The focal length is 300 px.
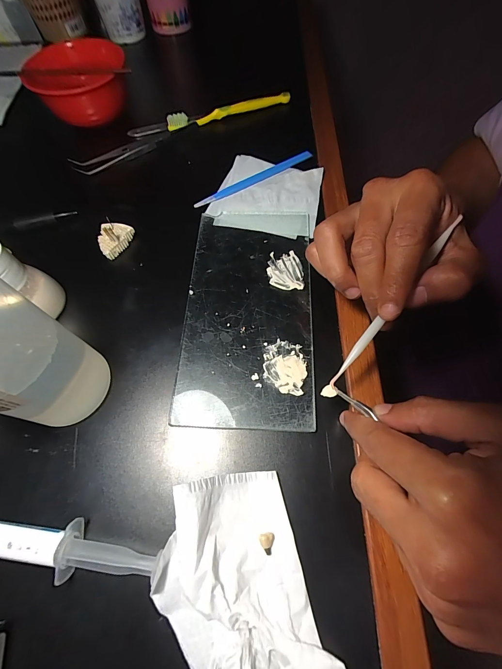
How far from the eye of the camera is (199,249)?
267 millimetres

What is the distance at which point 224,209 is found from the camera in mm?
290

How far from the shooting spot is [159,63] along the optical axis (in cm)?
51.6

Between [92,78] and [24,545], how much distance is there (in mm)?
417

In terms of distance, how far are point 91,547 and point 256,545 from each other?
9.4 cm

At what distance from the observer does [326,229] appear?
0.618 feet

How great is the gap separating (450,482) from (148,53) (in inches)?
27.14

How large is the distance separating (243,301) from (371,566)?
0.192 metres

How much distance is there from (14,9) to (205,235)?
1.675 ft

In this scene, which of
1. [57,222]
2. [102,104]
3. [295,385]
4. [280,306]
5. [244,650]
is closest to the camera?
[244,650]

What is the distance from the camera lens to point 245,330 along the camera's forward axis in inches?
9.20

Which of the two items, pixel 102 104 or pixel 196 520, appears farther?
pixel 102 104

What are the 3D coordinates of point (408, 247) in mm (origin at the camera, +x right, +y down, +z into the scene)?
(88, -49, 166)

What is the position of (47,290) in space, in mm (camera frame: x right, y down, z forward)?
(-164, -36, 239)

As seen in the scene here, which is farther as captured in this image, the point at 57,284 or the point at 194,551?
the point at 57,284

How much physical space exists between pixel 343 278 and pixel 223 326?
0.322 feet

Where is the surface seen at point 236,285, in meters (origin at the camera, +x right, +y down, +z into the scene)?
(-0.013, -0.042, 0.253)

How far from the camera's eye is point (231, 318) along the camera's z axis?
0.239 m

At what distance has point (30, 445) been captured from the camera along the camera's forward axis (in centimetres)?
20.4

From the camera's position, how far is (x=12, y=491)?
193 mm

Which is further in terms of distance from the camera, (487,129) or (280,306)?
(487,129)

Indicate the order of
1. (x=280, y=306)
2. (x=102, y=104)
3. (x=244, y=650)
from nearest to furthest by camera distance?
(x=244, y=650) < (x=280, y=306) < (x=102, y=104)

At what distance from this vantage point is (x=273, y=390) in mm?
212
